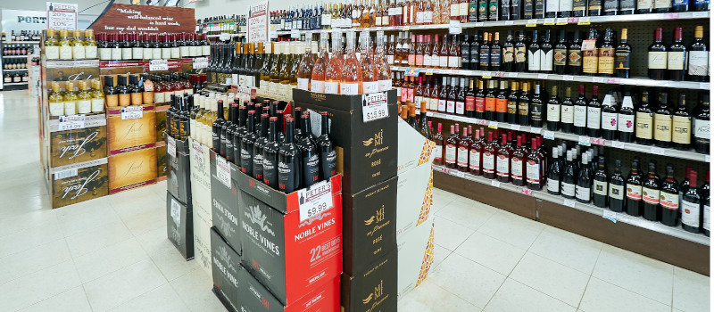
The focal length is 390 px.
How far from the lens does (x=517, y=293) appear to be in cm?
219

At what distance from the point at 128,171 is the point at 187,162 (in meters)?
1.86

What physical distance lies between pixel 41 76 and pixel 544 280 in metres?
4.74

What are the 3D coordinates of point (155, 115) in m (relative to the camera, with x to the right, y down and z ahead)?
(-2.00, -0.40, 3.85)

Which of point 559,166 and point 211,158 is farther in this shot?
point 559,166

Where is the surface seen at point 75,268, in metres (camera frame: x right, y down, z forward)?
(-1.75, 0.70, 2.41)

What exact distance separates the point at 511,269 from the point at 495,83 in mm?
1611

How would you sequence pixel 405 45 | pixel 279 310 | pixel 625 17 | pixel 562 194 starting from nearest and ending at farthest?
pixel 279 310 < pixel 625 17 < pixel 562 194 < pixel 405 45

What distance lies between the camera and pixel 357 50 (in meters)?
2.09

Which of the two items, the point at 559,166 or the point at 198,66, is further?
the point at 198,66

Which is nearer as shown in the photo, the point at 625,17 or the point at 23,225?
the point at 625,17

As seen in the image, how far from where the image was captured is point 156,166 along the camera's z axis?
3.97m

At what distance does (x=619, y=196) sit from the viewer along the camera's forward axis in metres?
2.64

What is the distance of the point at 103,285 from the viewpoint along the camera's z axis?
224 cm

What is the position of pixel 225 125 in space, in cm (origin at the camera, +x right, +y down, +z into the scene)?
(-64, -15, 189)

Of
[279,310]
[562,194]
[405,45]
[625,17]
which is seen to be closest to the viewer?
[279,310]

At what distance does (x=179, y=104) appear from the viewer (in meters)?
2.58

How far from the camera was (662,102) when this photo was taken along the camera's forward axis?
249 cm

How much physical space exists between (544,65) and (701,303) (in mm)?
1778

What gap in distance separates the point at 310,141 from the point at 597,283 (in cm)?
195

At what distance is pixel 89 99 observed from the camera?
3.41 m

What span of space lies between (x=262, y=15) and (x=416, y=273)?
6.36 ft

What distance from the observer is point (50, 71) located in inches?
135
